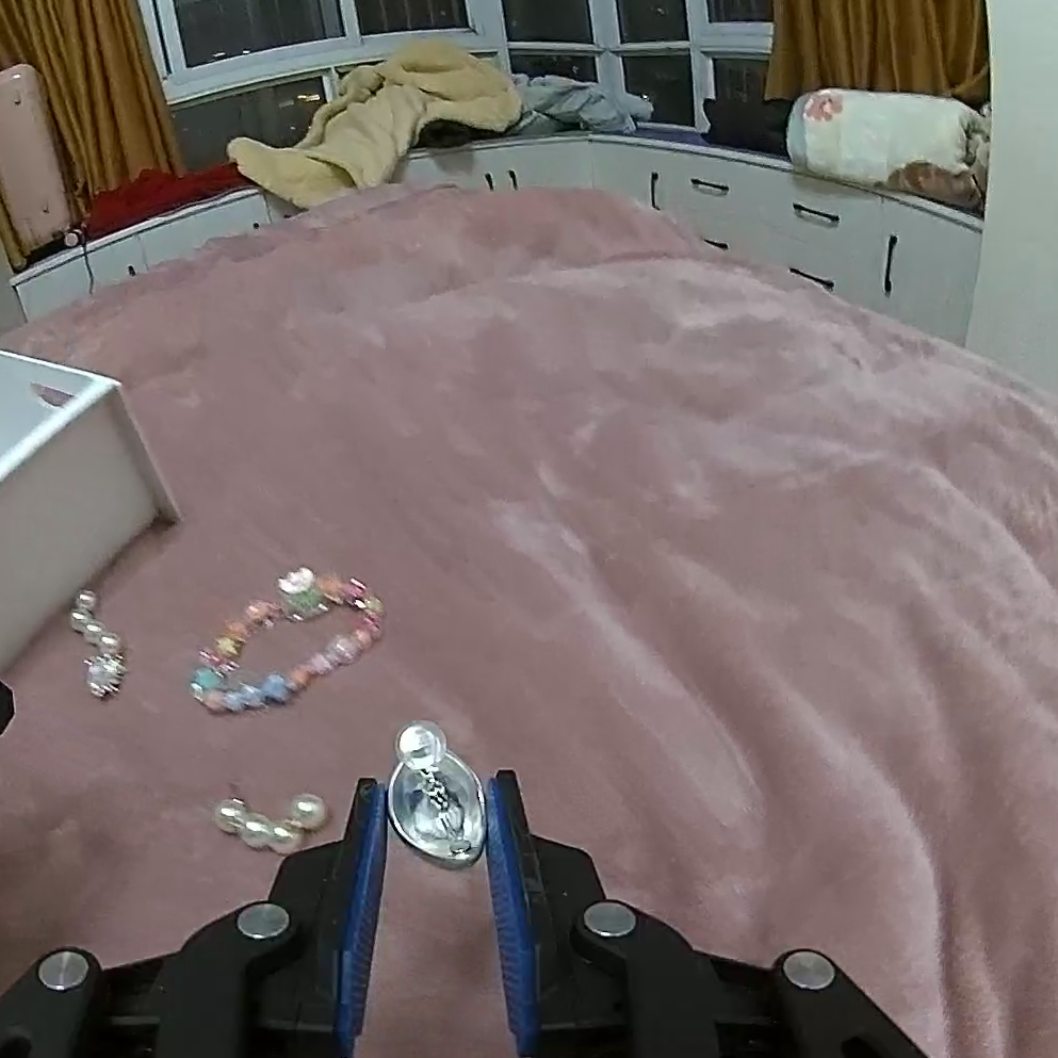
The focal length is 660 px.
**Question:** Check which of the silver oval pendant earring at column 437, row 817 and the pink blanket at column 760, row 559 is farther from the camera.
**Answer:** The pink blanket

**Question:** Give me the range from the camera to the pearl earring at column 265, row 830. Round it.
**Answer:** 21 cm

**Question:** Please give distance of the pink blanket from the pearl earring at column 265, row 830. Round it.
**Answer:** 22 cm

